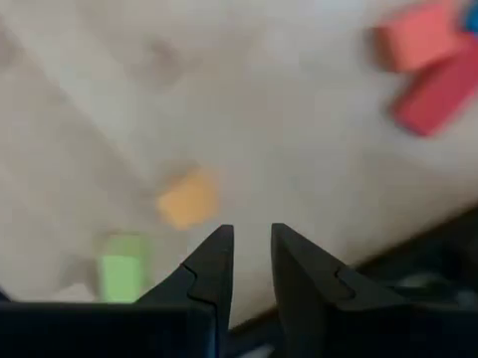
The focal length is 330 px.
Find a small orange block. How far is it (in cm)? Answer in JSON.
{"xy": [187, 200], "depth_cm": 22.0}
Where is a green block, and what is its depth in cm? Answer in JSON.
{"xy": [121, 275], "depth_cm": 25.3}
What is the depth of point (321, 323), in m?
0.065
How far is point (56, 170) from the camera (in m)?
0.247
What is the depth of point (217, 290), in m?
0.064
